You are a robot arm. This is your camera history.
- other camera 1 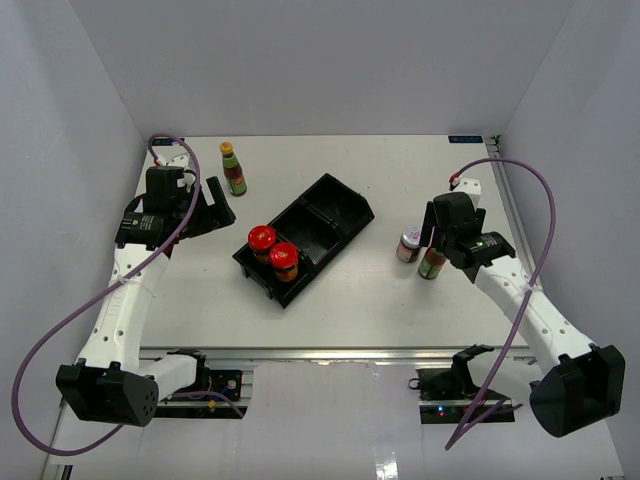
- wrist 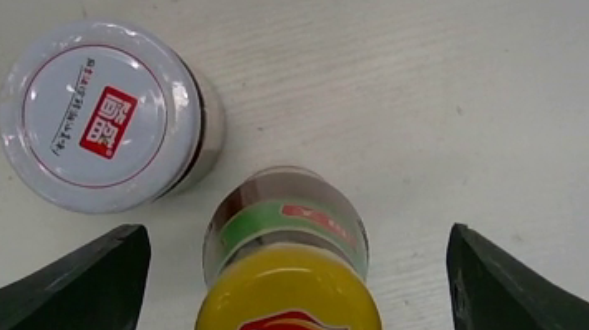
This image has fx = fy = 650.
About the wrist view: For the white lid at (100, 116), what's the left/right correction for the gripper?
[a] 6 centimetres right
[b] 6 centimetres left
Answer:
b
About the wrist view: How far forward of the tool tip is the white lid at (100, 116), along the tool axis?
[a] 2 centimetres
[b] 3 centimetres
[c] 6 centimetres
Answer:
c
